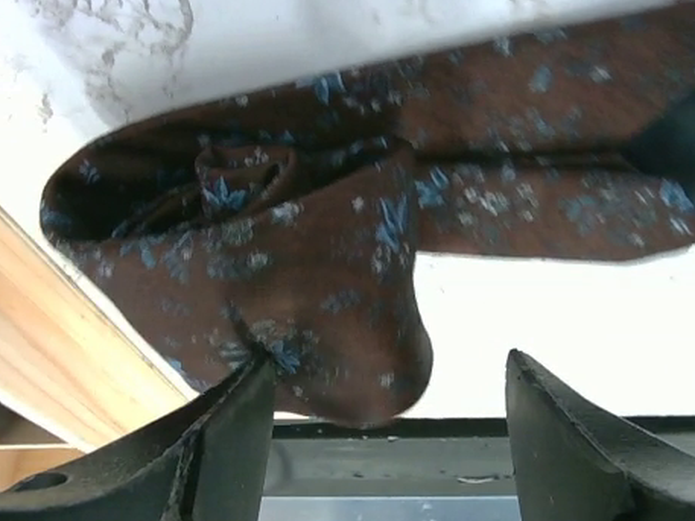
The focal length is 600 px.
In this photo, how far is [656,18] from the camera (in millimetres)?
120

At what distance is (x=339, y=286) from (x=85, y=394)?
14.7 cm

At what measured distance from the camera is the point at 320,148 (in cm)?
15.8

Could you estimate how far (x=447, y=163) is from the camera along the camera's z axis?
15.7 cm

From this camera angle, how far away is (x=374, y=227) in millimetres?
132

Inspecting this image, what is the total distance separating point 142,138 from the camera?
0.510ft

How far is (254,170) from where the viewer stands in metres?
0.143

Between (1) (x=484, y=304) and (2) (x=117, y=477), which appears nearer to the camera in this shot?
(2) (x=117, y=477)

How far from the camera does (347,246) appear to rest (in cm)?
13.0

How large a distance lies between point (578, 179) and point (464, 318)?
0.094 m

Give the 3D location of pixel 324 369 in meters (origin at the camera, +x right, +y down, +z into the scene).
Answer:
(-0.005, 0.026, 0.140)

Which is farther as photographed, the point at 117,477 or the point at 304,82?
the point at 304,82

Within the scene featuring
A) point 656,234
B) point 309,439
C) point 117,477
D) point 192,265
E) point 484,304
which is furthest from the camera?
point 309,439

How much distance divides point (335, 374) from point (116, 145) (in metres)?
0.079

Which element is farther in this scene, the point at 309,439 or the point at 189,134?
the point at 309,439

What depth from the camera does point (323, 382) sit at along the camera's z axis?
14.2 cm

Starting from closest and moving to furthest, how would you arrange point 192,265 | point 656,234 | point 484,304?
point 192,265 < point 656,234 < point 484,304

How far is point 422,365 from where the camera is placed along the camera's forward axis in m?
0.145

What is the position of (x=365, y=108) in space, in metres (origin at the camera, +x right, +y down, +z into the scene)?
(0.005, -0.037, 0.148)

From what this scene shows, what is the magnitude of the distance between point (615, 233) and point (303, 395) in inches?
3.73

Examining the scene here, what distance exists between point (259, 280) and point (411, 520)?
1.422 feet

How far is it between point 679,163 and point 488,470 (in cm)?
28.1

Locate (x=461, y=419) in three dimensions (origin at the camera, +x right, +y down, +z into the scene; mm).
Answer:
(64, 89, 326)
